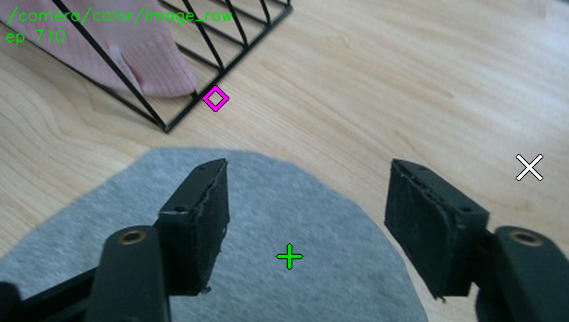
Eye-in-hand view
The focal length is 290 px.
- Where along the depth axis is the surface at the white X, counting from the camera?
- Roughly 20.4 cm.
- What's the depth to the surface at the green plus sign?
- About 16.3 cm.
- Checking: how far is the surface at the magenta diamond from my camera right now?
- The depth is 21.5 cm.
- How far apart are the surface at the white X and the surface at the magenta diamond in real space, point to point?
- Best guess: 23.0 cm.
